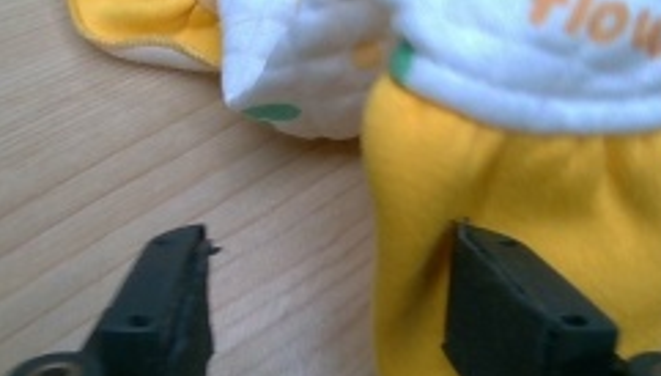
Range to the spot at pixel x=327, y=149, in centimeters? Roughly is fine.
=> 17 centimetres
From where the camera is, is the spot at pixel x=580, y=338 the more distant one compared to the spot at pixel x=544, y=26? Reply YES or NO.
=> NO
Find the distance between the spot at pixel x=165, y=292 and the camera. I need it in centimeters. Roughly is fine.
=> 8 centimetres
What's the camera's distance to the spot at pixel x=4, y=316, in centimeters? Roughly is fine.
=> 13 centimetres
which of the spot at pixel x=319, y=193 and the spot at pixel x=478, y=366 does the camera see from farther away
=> the spot at pixel x=319, y=193
